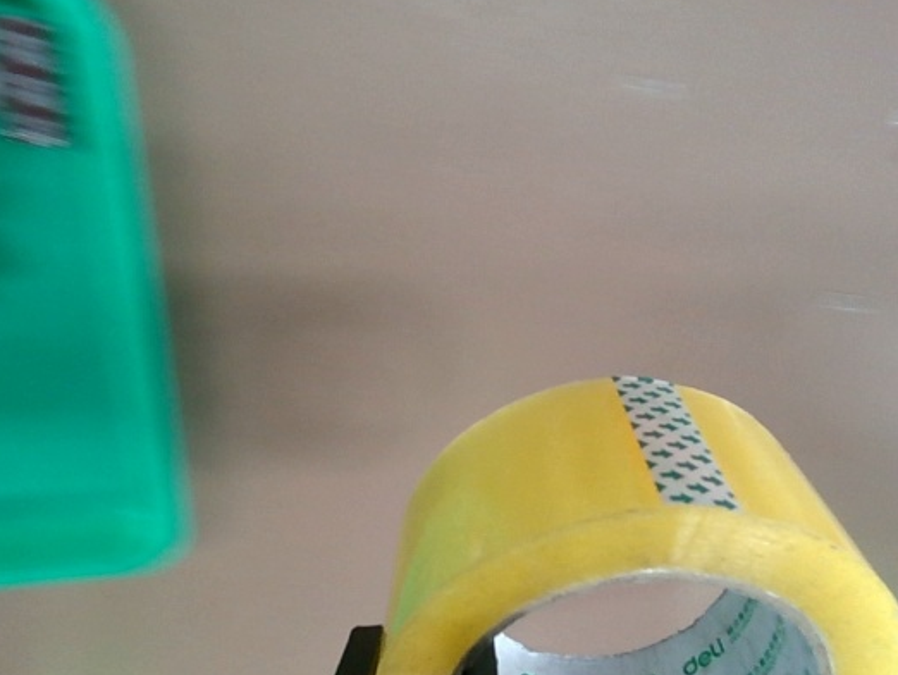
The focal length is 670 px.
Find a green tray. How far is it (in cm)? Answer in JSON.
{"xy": [49, 460], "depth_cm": 40.1}
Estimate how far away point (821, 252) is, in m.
0.485
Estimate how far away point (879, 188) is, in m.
0.472
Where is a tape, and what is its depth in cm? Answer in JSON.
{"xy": [625, 477], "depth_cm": 12.4}
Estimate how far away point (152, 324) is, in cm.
37.4
